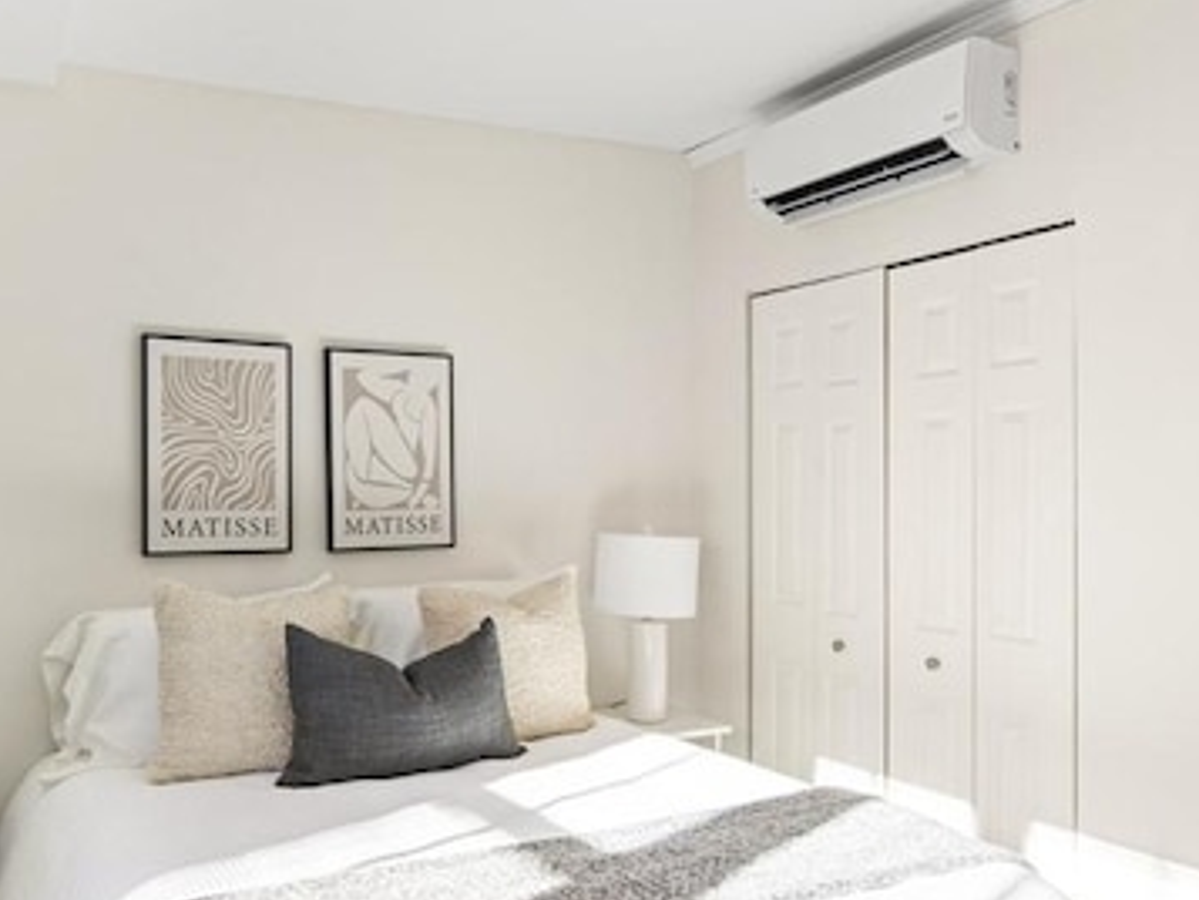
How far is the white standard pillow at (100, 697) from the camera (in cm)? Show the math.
Opposite edges: (108, 609), (108, 763)
Actual size ~ 38.1 cm
Size in the image = 763 - 609 = 154 px
Focal length ~ 1200 px
Depth = focal length * actual size / size in the image = 1200 * 38.1 / 154 = 296.9 cm
